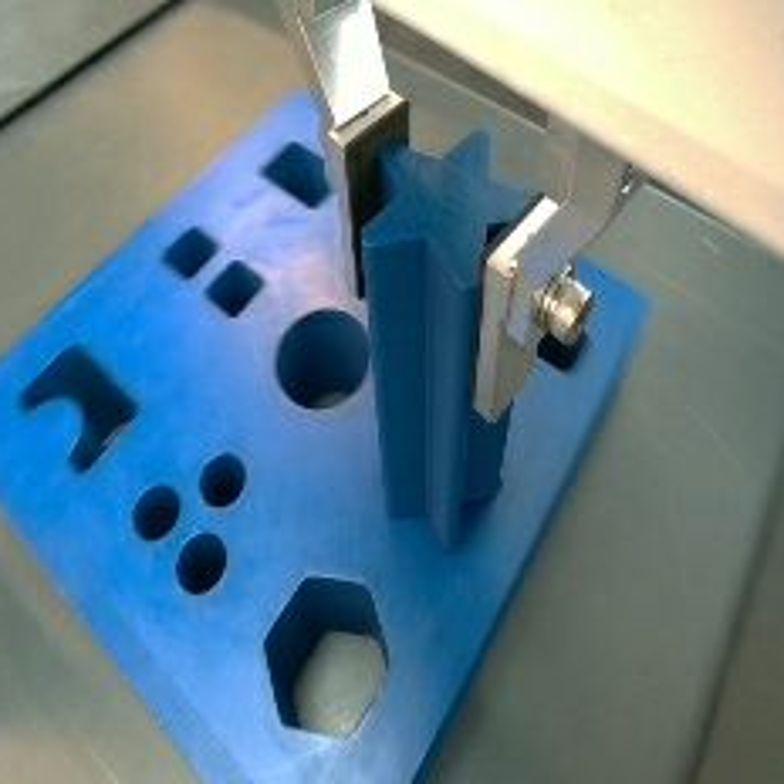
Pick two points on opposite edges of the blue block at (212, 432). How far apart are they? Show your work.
Physical span ≈ 23.0 cm
Opposite edges: (36, 329), (502, 603)
Span in pixels = sqrt((502 - 36)^2 + (603 - 329)^2) = 541 px
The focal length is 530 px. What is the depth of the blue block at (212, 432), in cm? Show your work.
Depth = focal length * physical span / span in pixels = 530 * 23.0 / 541 = 22.5 cm
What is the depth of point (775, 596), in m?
0.22
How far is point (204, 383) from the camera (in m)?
0.23
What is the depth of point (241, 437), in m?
0.22
